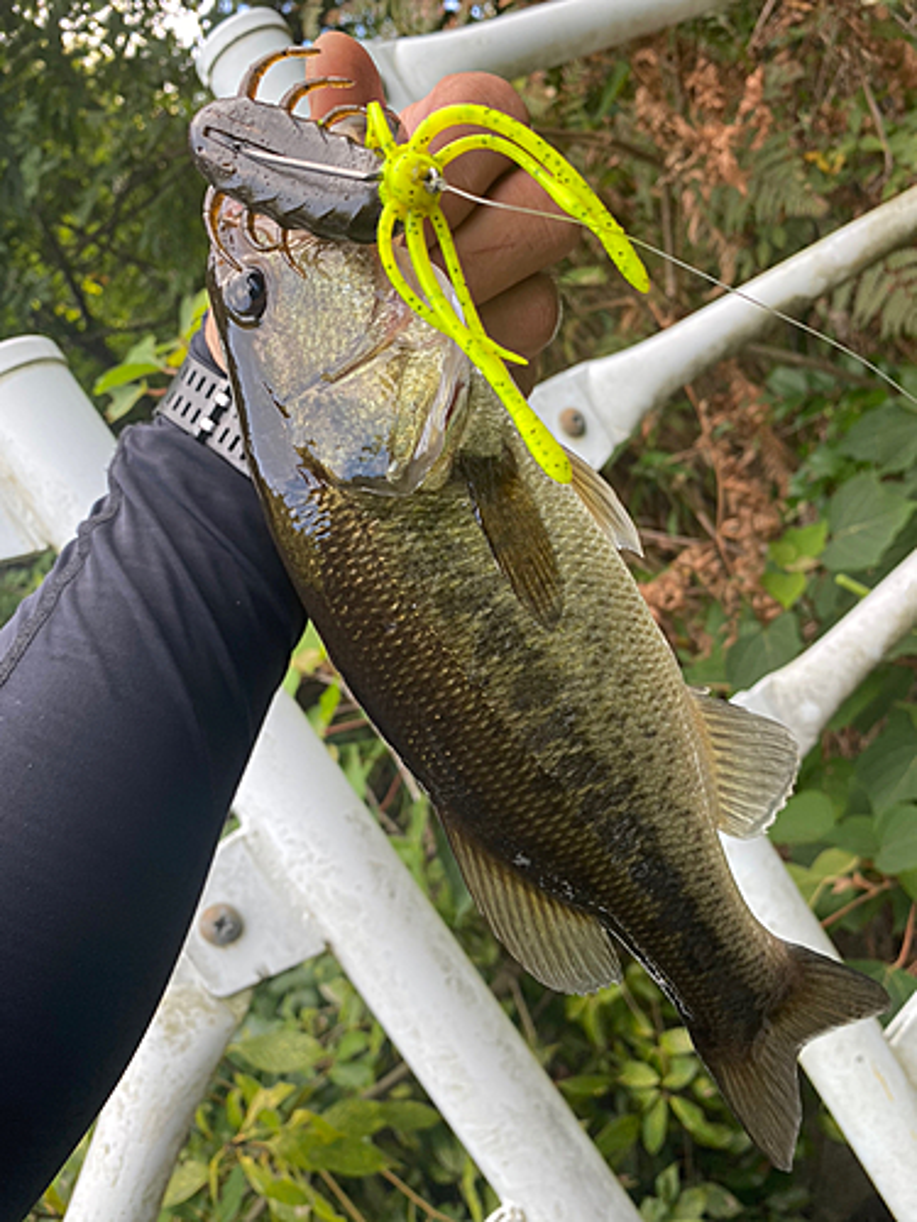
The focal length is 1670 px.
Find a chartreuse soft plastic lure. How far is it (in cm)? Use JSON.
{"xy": [421, 201], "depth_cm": 40.3}
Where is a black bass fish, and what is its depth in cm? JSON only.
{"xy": [519, 668], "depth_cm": 45.9}
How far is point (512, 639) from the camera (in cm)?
45.7
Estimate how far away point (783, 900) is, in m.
0.586
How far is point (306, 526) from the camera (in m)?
0.448
